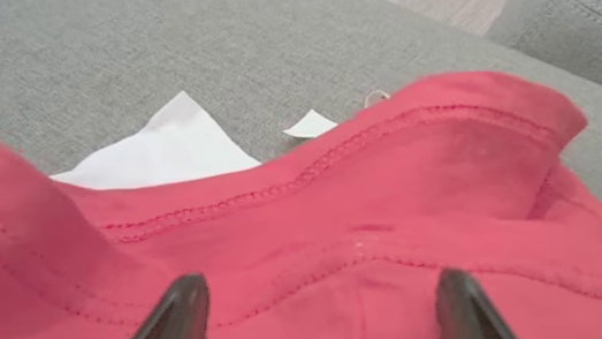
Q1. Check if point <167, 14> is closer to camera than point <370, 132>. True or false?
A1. false

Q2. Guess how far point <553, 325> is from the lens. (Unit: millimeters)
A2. 112 mm

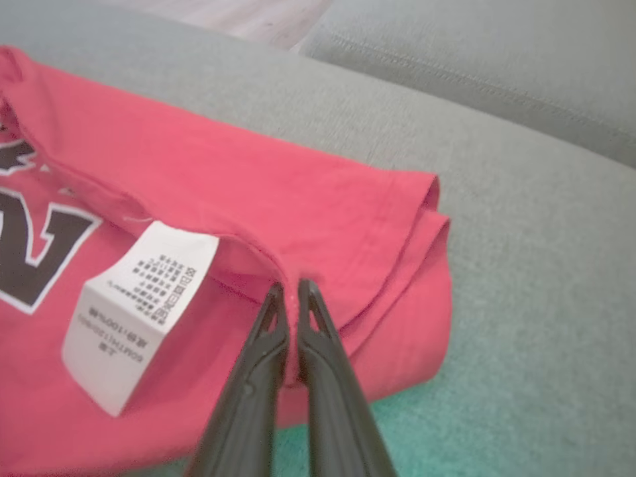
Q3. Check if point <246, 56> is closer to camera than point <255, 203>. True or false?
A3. false

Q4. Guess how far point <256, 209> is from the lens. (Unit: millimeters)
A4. 145 mm

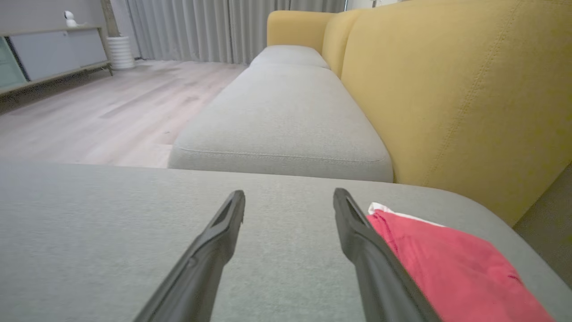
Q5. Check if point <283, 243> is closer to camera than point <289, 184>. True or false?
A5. true

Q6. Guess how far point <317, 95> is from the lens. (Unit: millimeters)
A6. 777 mm

